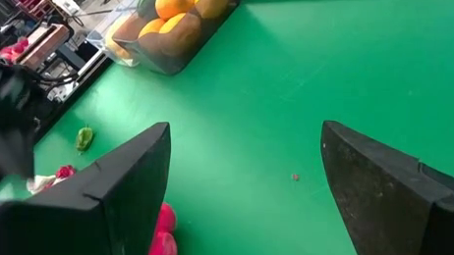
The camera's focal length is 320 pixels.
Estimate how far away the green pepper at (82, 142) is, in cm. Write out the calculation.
True size ≈ 4.2 cm
Edges: (79, 153), (88, 128)
Size in the image = √((88 − 79)² + (153 − 128)²) = 27 px
Depth = focal length × true size ÷ size in the image = 320 × 4.2 ÷ 27 = 49.8 cm
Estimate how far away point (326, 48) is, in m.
0.34
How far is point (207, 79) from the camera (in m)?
0.44
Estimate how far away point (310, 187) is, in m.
0.24
